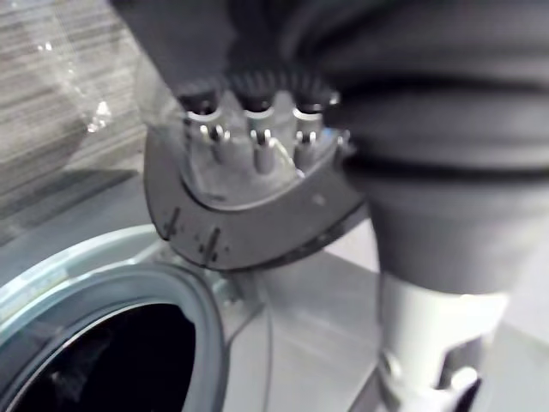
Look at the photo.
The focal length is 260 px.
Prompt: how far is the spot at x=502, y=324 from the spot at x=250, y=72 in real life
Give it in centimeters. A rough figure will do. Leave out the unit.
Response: 26

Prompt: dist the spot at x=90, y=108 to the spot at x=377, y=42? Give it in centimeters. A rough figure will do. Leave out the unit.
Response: 69

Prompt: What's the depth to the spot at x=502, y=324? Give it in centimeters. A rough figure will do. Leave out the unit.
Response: 21

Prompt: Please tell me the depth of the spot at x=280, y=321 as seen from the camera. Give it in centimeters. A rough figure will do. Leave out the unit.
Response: 25

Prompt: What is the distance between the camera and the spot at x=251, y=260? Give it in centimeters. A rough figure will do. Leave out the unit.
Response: 26

